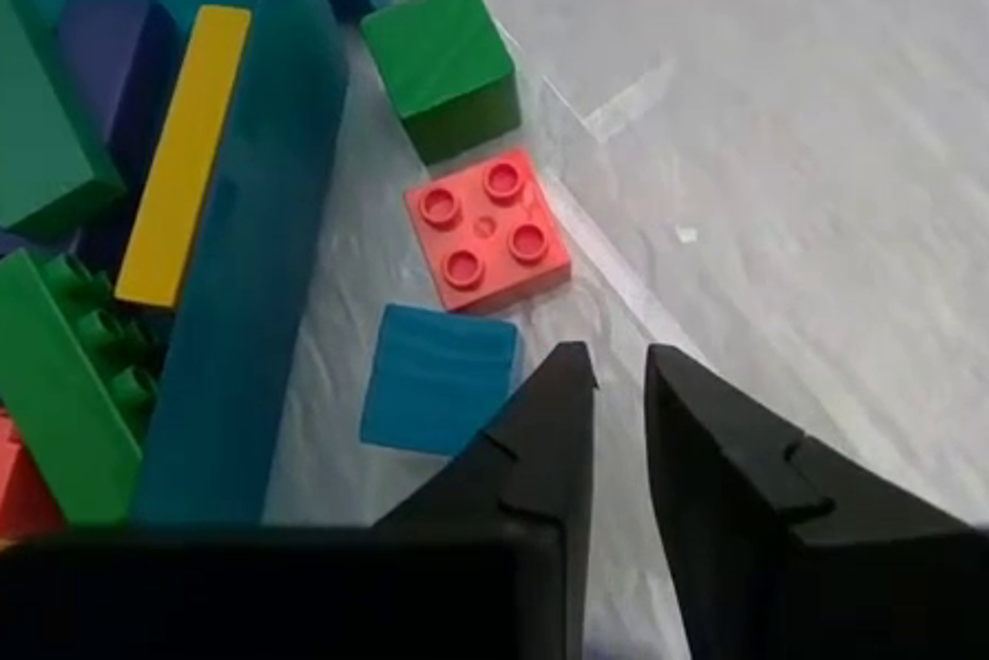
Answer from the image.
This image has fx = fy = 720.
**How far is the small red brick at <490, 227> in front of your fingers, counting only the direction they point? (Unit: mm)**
71

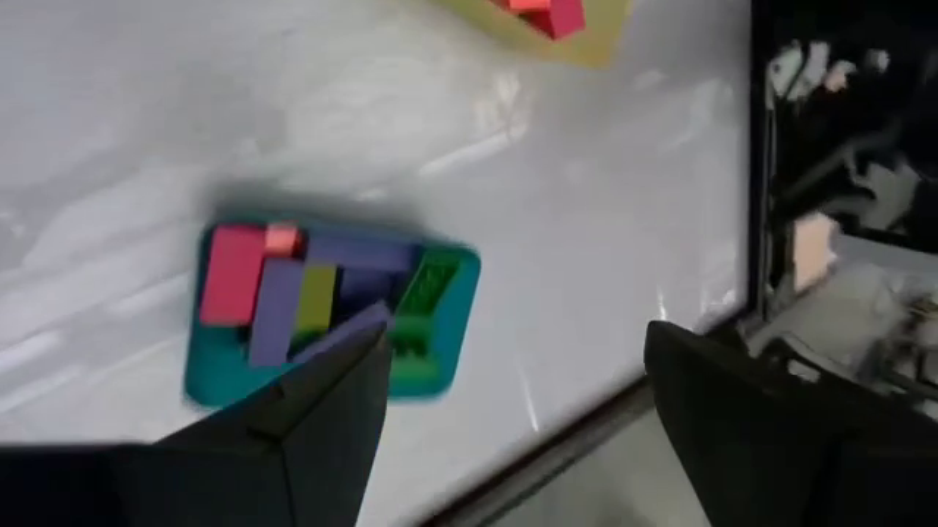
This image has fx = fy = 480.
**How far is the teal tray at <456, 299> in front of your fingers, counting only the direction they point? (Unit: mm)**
241

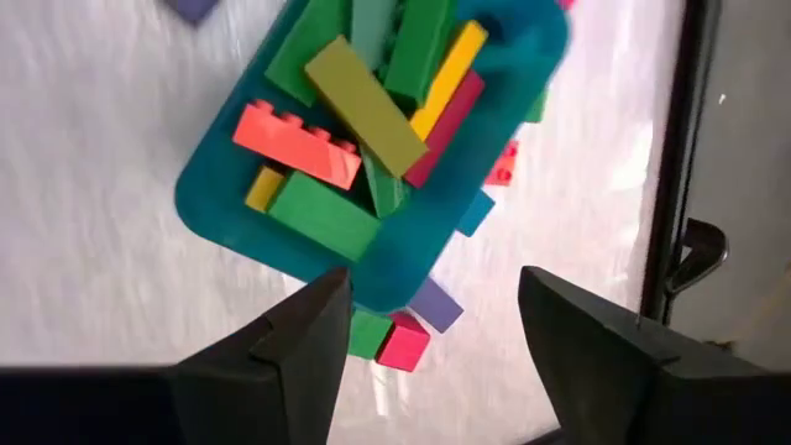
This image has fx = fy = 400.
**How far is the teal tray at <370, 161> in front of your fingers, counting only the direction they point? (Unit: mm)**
119

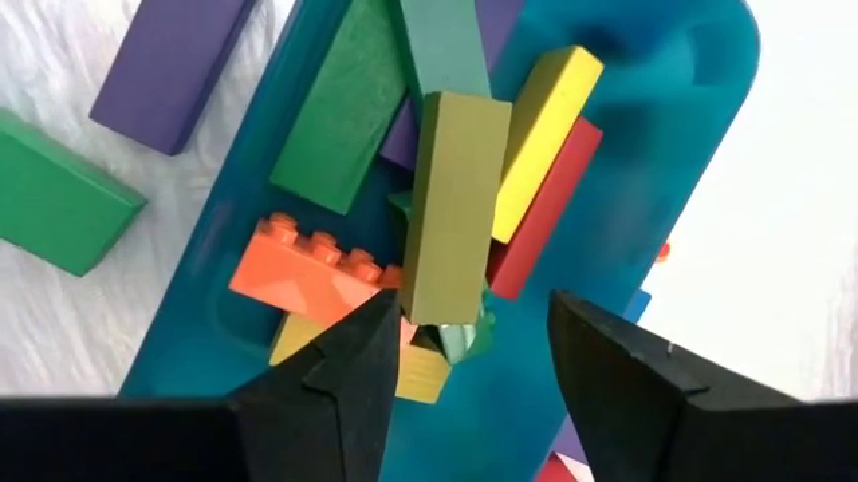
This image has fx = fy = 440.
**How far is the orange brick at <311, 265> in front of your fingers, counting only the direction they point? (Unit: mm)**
31

